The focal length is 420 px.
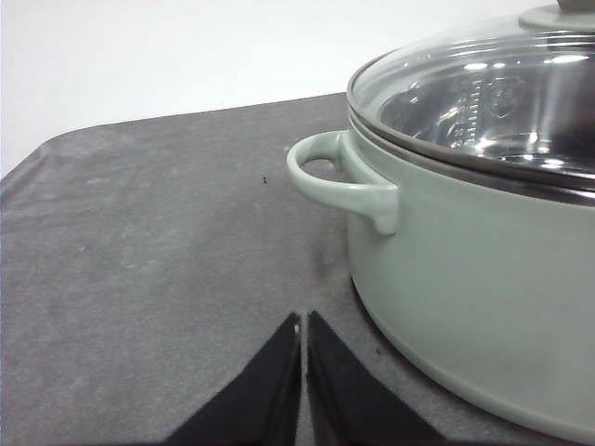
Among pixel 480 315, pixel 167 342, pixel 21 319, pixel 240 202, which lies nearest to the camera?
pixel 480 315

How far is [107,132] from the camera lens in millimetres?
688

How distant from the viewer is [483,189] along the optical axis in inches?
5.75

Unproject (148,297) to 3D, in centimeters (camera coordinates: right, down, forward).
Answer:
(-12.5, 5.8, 32.7)

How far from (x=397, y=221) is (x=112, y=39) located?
0.645 meters

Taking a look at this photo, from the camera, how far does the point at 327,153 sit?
23.5 cm

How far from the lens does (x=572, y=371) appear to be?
156 mm

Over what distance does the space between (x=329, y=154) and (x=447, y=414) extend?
0.152m

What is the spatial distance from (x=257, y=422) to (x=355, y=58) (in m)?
0.710

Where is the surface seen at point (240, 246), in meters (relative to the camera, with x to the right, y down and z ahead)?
(-0.061, 0.022, 0.372)

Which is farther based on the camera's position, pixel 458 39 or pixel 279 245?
pixel 279 245

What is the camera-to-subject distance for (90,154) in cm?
60.9

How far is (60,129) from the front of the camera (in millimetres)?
710

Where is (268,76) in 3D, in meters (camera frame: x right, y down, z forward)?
(-0.069, -0.243, 0.706)

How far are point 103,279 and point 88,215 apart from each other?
0.420ft

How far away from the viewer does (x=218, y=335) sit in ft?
0.940

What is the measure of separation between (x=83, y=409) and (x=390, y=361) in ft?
0.602

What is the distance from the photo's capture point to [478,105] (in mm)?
313

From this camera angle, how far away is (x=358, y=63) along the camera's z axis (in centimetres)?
71.2

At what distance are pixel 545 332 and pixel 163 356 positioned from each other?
0.224 metres

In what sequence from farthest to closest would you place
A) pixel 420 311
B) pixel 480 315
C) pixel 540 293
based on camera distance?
pixel 420 311 > pixel 480 315 > pixel 540 293

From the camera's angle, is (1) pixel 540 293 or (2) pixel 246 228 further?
(2) pixel 246 228

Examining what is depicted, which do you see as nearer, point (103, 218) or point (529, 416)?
point (529, 416)
